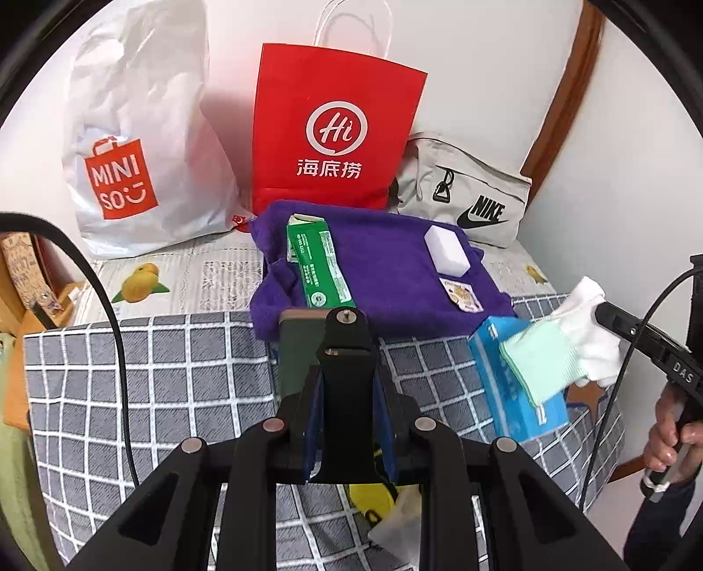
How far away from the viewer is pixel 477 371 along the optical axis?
1.005 feet

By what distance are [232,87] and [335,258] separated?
338mm

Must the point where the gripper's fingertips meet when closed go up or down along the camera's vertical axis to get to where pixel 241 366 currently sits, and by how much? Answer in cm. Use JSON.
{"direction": "down", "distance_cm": 2.4}

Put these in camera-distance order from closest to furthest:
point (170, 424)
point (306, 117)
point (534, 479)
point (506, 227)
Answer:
1. point (534, 479)
2. point (170, 424)
3. point (306, 117)
4. point (506, 227)

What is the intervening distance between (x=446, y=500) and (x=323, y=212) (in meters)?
0.390

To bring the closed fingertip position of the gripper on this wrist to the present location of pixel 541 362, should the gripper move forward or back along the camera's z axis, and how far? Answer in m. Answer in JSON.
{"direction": "forward", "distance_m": 0.030}

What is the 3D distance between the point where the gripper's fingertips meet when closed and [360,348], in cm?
1.9

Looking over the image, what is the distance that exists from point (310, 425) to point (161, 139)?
0.285 meters

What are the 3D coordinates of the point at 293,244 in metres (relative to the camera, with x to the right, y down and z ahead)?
(-0.065, -0.073, 0.319)

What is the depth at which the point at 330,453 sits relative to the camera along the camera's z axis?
100 mm

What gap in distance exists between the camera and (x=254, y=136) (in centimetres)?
29.3

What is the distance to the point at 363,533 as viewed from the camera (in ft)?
0.558

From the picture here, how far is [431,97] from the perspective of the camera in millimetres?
400

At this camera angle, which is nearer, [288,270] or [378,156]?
[288,270]

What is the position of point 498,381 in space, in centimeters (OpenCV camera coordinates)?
(17.3, 8.8, 26.5)

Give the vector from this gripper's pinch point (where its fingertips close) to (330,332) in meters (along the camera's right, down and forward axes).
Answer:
(-0.008, -0.022, 0.001)

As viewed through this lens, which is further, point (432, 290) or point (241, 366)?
point (432, 290)

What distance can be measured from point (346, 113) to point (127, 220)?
1.016 feet

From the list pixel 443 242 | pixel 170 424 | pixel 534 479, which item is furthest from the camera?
pixel 443 242

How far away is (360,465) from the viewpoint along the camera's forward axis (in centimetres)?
9.7

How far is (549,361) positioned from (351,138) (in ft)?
1.163

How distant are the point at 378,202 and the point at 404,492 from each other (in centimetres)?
41.4

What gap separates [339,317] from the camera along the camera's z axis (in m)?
0.142

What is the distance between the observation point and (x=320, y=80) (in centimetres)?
24.9

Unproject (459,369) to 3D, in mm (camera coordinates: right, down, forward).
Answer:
(136, 78, 303)

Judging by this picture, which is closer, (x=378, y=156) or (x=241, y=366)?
(x=241, y=366)

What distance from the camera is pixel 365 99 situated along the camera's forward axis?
28.2cm
